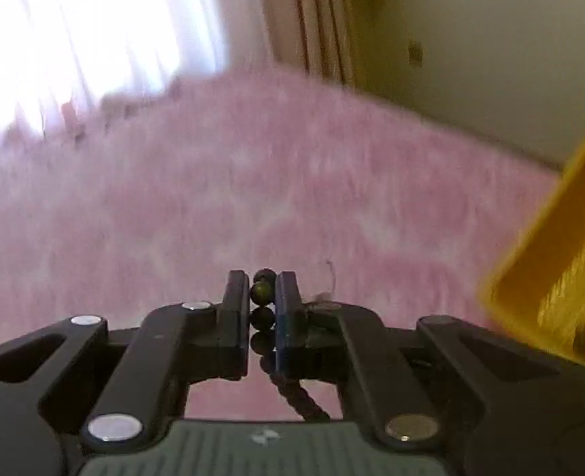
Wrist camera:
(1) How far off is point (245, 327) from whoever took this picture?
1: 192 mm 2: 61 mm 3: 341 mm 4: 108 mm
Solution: 4
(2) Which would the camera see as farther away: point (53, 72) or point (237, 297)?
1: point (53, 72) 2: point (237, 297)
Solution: 1
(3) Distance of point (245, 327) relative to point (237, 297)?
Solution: 14 mm
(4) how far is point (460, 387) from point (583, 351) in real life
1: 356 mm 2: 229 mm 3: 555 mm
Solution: 1
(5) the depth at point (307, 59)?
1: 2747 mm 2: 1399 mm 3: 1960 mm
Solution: 3
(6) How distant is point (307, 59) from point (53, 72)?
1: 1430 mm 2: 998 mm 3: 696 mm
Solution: 2
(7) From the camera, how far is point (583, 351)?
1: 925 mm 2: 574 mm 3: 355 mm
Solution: 3
